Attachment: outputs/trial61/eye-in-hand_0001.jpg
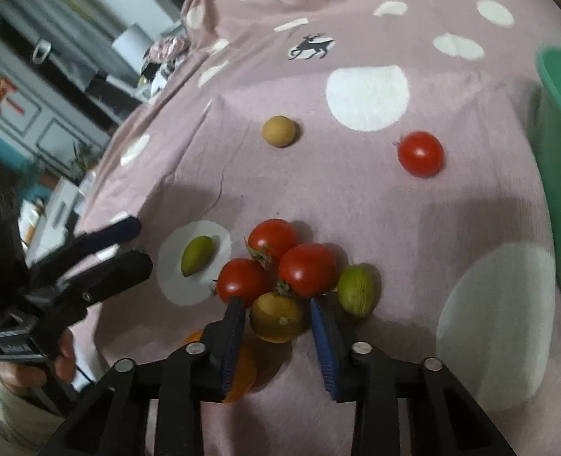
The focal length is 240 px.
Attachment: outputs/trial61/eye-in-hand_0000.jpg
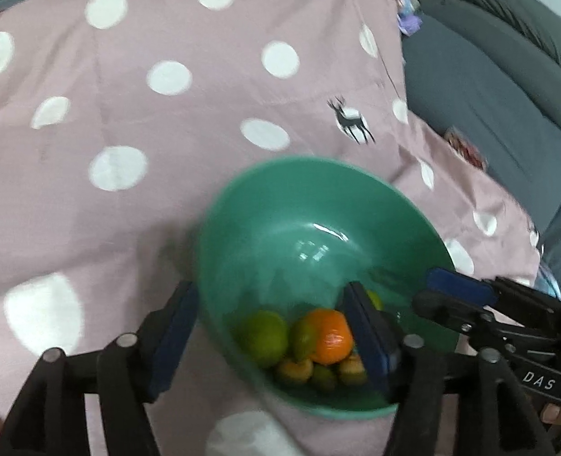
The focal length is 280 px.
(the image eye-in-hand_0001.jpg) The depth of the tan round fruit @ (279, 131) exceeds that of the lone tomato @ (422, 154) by 0.065 metres.
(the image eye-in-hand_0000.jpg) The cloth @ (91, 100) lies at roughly 0.300 metres from the camera.
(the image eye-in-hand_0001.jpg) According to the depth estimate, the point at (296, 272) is 0.116 metres from the camera.
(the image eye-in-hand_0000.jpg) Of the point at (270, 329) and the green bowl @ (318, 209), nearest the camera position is the point at (270, 329).
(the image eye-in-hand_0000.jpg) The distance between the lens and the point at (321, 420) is 0.168 metres.
